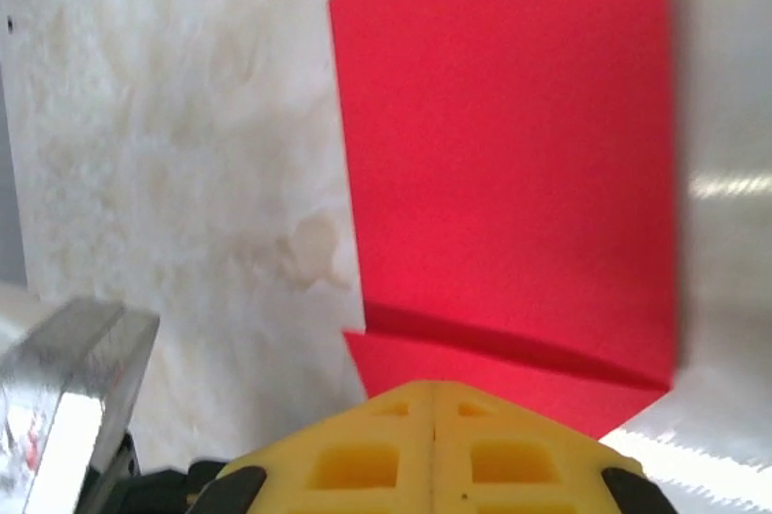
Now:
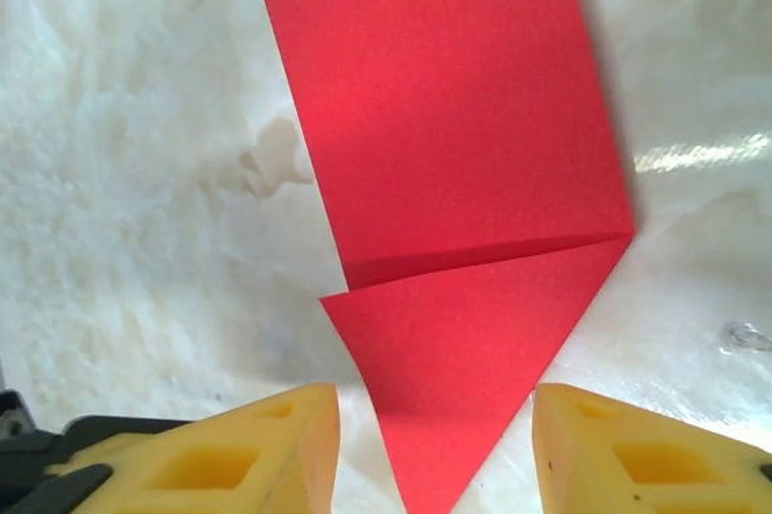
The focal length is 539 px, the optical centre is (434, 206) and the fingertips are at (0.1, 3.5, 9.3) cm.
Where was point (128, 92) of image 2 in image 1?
[172, 142]
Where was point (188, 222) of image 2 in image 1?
[221, 286]
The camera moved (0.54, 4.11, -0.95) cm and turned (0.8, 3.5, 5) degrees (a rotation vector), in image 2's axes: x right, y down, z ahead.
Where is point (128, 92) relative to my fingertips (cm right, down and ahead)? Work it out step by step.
Match in image 1: (172, 142)
Lens distortion: small
Without the rotation = (172, 142) rotated by (-0.8, -3.5, -5) degrees = (126, 173)
Shift in y = 173 - 92 = 81 px
Pixels from centre = 173 - 206 = -33 px
Depth = (focal length * move down - pixels from centre * move ahead) / shift = (539 * 4.11 - (-33) * (-0.95)) / 81 = (2215.29 - 31.35) / 81 = 2183.94 / 81 = 27.0 cm
Right of the camera ~ -15.5 cm
Down from the camera ~ -5.8 cm
Offset = (right, down, depth) - fingertips = (-15.5, -5.8, 27.0) - (0.1, 3.5, 9.3) = (-15.6, -9.3, 17.7) cm
Would the fingertips close on that exact spot? no
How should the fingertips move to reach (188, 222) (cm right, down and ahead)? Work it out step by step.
Match in image 1: (221, 286)
Lens distortion: small
Without the rotation = (221, 286) rotated by (-0.8, -3.5, -5) degrees = (190, 316)
Shift in y = 316 - 222 = 94 px
Pixels from centre = 316 - 206 = 110 px
Depth = (focal length * move down - pixels from centre * move ahead) / shift = (539 * 4.11 - 110 * (-0.95)) / 94 = (2215.29 - (-104.5)) / 94 = 2319.79 / 94 = 24.7 cm
Right of the camera = (x - centre x) * depth / focal length = (188 - 434) * 24.7 / 539 = -11.3 cm
Down from the camera = (y - centre y) * depth / focal length = (222 - 206) * 24.7 / 539 = 0.7 cm
Offset = (right, down, depth) - fingertips = (-11.3, 0.7, 24.7) - (0.1, 3.5, 9.3) = (-11.4, -2.8, 15.4) cm
Would the fingertips close on that exact spot? no
